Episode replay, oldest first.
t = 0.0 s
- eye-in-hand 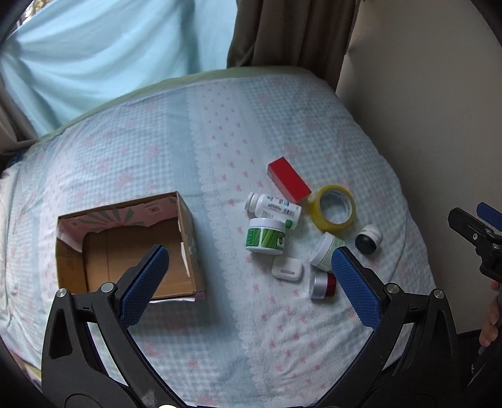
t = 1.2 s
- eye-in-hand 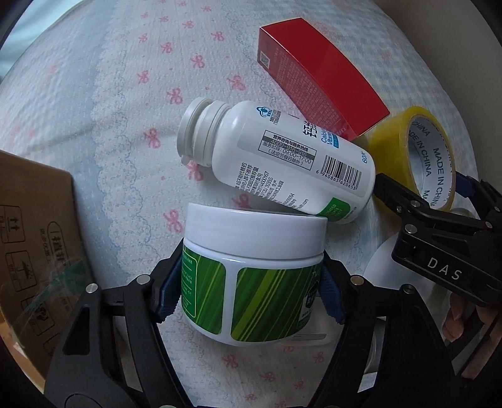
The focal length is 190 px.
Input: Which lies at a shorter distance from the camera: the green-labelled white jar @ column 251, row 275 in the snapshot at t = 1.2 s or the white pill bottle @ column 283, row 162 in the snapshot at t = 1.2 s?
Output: The green-labelled white jar.
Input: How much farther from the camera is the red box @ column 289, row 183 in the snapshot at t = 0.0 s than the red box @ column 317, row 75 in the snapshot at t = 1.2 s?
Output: 28.5 cm.
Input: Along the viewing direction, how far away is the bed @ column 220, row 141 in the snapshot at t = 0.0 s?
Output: 46.1 cm.
